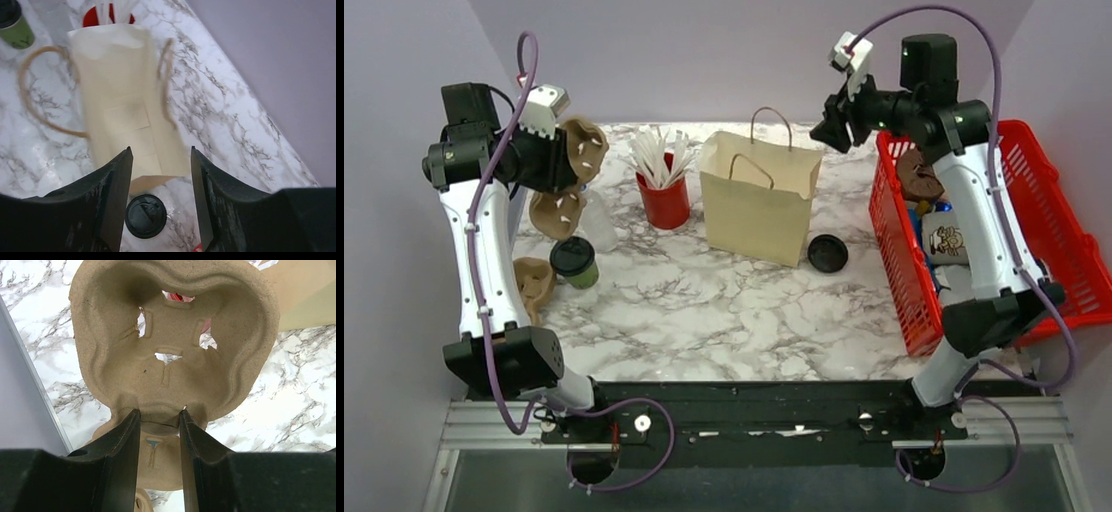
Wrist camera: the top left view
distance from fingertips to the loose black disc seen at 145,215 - 36 cm
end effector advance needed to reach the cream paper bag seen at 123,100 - 28 cm
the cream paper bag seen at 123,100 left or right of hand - Left
